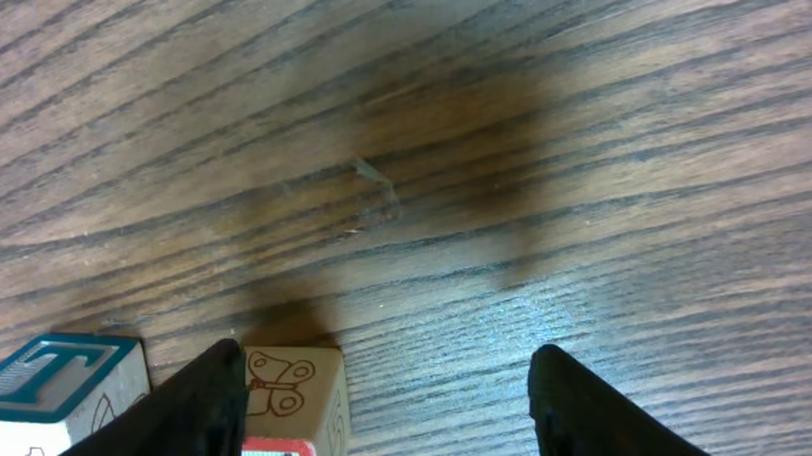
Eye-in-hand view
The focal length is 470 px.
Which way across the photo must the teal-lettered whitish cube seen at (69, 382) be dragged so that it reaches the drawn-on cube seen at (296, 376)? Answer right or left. right
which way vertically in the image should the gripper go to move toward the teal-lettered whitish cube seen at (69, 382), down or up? down
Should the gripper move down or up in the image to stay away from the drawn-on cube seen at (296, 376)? up
